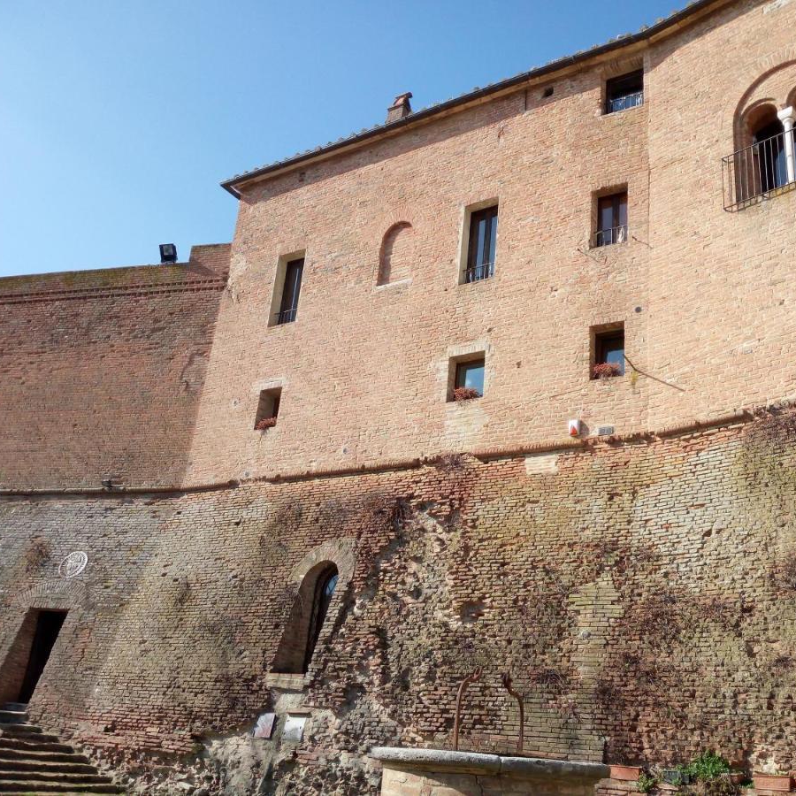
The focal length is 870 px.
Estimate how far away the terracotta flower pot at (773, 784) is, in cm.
849.2
